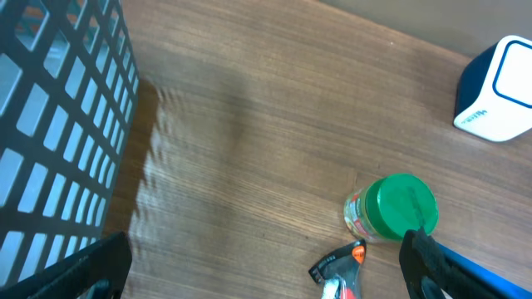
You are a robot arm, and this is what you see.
Q: Is the blue-grey basket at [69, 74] right of the gripper or left of it?
A: left
Q: Quick one: depth of the blue-grey basket? Give it in cm.
A: 16.8 cm
